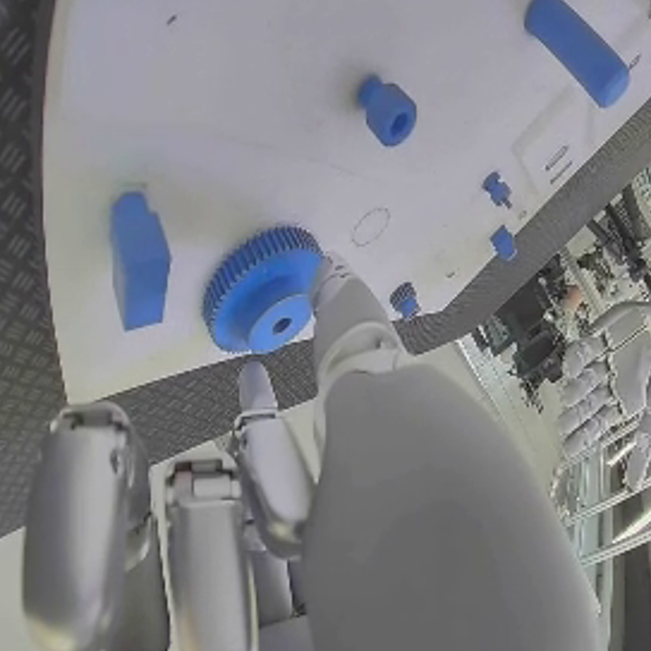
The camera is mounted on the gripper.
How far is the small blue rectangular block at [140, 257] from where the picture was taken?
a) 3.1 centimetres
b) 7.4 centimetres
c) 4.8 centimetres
b) 7.4 centimetres
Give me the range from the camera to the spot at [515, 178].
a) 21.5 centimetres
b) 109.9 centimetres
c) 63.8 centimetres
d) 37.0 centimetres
a) 21.5 centimetres
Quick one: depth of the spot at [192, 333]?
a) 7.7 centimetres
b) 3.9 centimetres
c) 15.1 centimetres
c) 15.1 centimetres
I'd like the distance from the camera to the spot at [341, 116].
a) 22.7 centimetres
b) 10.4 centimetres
b) 10.4 centimetres
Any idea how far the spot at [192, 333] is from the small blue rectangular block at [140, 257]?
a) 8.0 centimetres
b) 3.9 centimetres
a) 8.0 centimetres
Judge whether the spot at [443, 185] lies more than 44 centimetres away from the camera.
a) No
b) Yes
a) No
